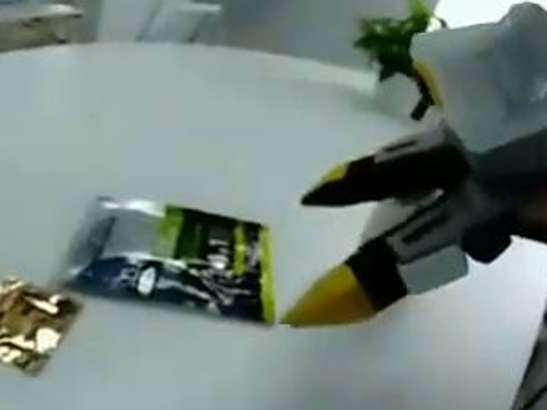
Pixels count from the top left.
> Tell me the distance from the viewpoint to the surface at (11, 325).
18.9 cm.
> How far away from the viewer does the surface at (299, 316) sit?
18.5 cm.
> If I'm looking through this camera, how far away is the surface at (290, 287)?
29.8 cm.
